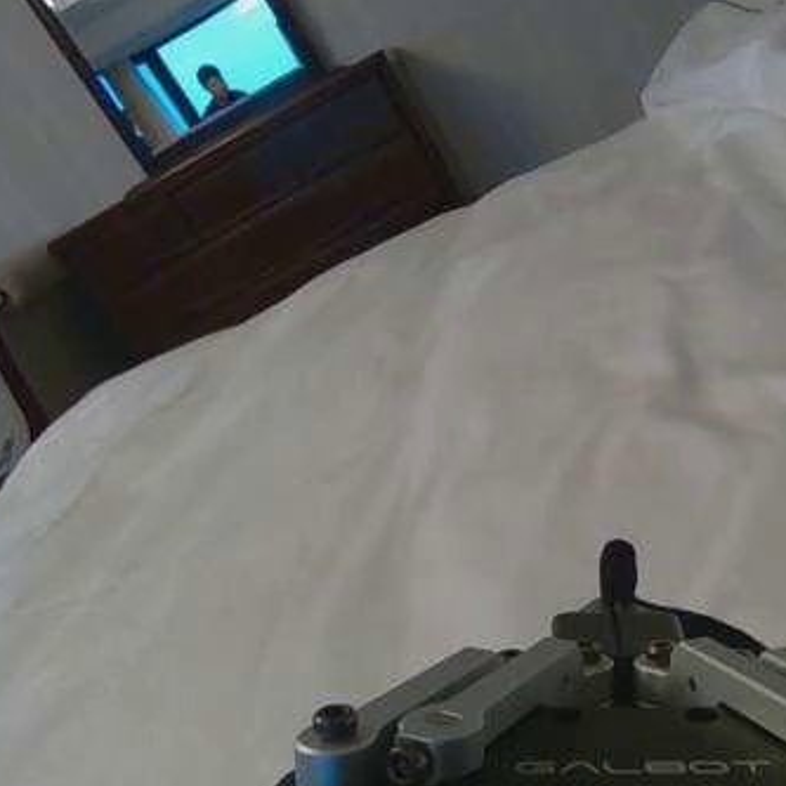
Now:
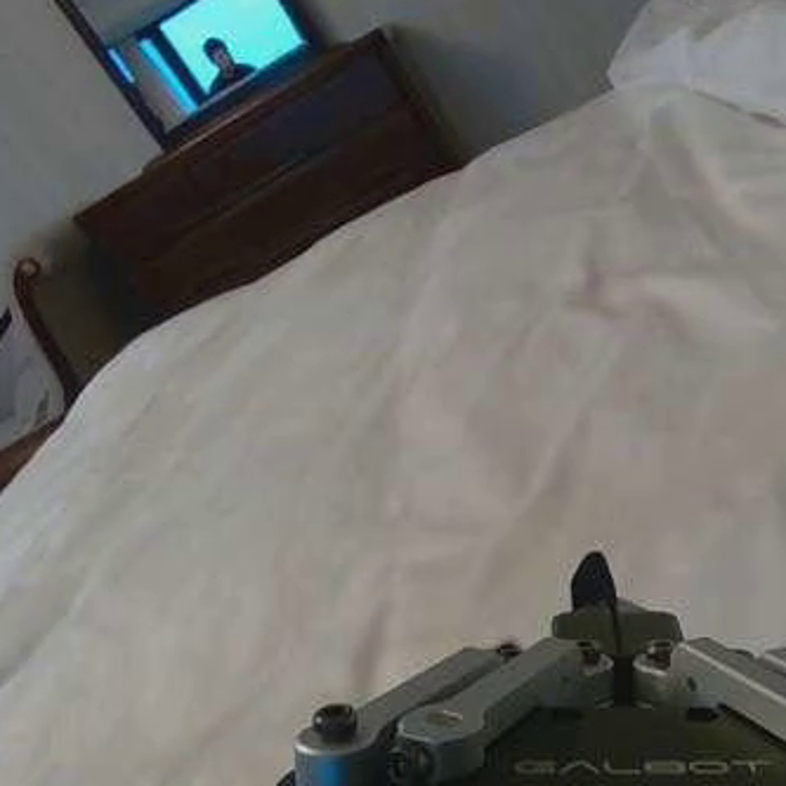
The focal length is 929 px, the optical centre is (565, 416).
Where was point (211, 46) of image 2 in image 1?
[205, 72]
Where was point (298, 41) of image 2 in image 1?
[295, 64]
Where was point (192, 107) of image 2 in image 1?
[184, 132]
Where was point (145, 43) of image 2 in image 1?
[140, 68]
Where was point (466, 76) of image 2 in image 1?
[472, 106]
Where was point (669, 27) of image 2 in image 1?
[730, 41]
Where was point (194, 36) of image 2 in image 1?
[190, 62]
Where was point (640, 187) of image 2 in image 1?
[727, 236]
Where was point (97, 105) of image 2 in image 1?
[81, 127]
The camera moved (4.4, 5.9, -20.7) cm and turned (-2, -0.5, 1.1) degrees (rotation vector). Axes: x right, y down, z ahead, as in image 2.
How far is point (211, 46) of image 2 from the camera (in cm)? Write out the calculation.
In image 1: (205, 72)
Lens distortion: small
With the camera's turn undone = (205, 72) rotated by (2, 0.5, -1.1) degrees = (203, 43)
Shift in x = 203 - 211 = -8 px, too small to triangulate
Estimated depth: about 316.1 cm
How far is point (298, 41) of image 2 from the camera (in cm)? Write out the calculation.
In image 1: (295, 64)
Lens distortion: small
With the camera's turn undone = (295, 64) rotated by (2, 0.5, -1.1) degrees = (293, 33)
Shift in y = 33 - 41 = -8 px, too small to triangulate
Estimated depth: about 317.4 cm
